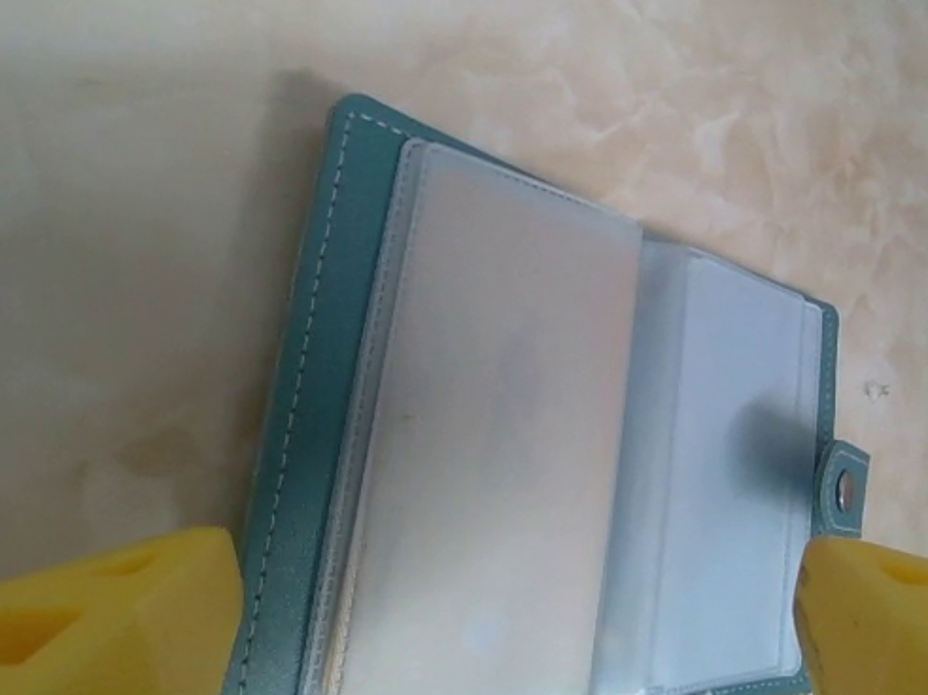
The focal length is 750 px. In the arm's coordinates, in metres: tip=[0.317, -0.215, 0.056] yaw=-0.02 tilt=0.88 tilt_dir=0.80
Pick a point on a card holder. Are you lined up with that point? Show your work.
Card holder: pixel (490, 465)
Where the gripper would land, going straight down: (393, 535)
Error right in the image ≈ 0.019 m
Error up in the image ≈ 0.010 m
Image right, in the arm's axes = (cos(yaw), sin(yaw)) = (cos(-0.02), sin(-0.02)) = (1.000, -0.020)
Image up, in the arm's axes = (-sin(yaw), cos(yaw)) = (0.020, 1.000)
Move = error right × image right + error up × image up = 0.019 × (1.000, -0.020) + 0.010 × (0.020, 1.000) = (0.019, 0.010) m
Goal = tip + move = (0.317, -0.215) + (0.019, 0.010) = (0.336, -0.205) m
Length of the move = √(0.019² + 0.010²) = 0.021 m
Lined up (within 0.02 m)? 0.021 ≥ 0.02, so no
